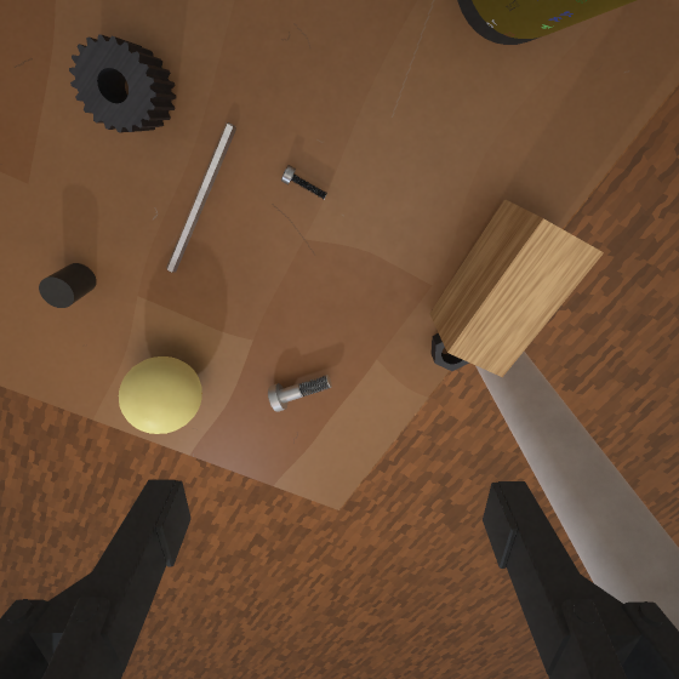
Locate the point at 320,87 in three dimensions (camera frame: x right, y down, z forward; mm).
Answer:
(-8, -102, 166)

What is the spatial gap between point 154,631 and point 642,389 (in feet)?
7.064

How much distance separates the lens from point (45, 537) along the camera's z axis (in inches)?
60.09

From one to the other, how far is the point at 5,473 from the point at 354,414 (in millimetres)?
1635

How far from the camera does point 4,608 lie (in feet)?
5.727

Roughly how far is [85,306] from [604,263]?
1147mm

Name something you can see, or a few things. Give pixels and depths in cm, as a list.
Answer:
- bolt (295, 392): 22.5 cm
- nut (444, 358): 22.1 cm
- cap (67, 285): 18.5 cm
- block (509, 287): 16.5 cm
- gear (110, 85): 15.6 cm
- ball (160, 394): 19.6 cm

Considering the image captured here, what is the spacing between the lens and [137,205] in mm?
188

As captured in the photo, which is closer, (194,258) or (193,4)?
(193,4)

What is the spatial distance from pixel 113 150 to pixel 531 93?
0.580ft

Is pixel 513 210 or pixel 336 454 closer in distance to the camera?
pixel 513 210

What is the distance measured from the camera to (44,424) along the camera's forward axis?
1.270 metres

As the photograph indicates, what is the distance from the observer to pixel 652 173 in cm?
92.6

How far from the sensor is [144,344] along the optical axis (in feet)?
0.732

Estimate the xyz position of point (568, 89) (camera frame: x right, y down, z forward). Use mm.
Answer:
(92, -101, 167)

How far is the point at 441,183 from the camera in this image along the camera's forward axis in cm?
18.4

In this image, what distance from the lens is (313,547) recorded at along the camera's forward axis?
155.5 centimetres

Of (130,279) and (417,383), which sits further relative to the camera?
(417,383)
